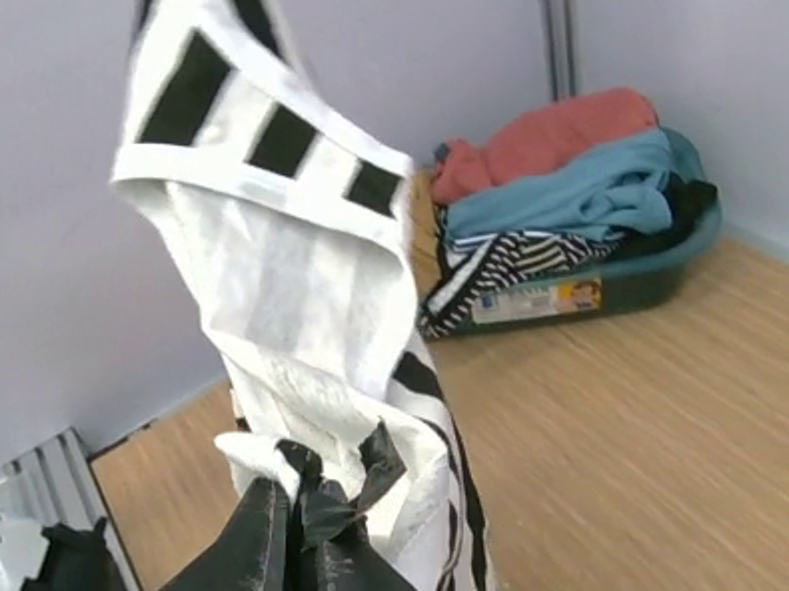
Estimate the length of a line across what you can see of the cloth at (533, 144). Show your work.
Physical span ≈ 22.9 cm
Edges: (435, 177), (652, 104)
Span in the image = sqrt((652 - 435)^2 + (177 - 104)^2) = 229 px
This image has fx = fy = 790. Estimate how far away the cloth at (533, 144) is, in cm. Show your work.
Depth = focal length * physical span / span in the image = 790 * 22.9 / 229 = 79.0 cm
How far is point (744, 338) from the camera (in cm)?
72.4
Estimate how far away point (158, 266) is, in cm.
85.9
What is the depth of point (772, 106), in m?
0.722
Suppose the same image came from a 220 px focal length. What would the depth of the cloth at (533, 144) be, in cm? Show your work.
Depth = focal length * physical span / span in the image = 220 * 22.9 / 229 = 22.0 cm
